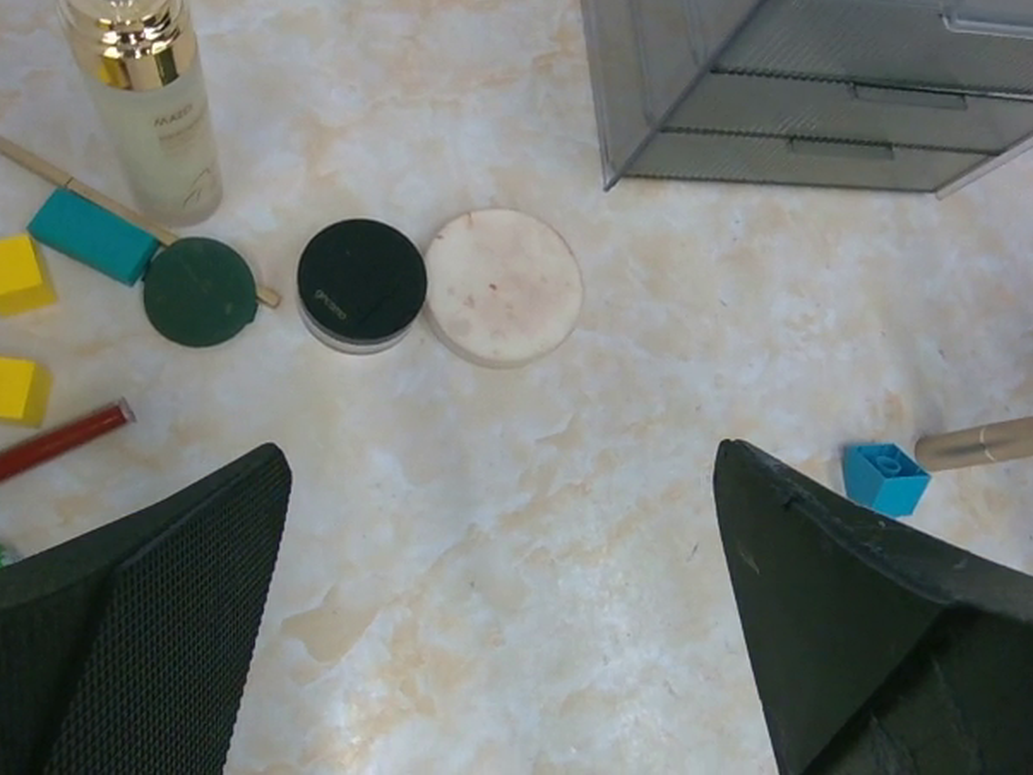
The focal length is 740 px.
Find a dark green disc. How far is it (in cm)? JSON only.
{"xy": [199, 292], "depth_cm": 35.1}
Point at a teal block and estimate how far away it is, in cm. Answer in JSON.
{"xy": [93, 235], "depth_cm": 34.2}
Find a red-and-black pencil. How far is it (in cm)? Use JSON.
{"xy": [2, 468], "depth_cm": 30.9}
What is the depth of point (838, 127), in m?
0.398
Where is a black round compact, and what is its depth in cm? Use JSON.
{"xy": [358, 283], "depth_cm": 35.4}
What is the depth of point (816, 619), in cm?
10.0
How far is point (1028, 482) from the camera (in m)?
0.461
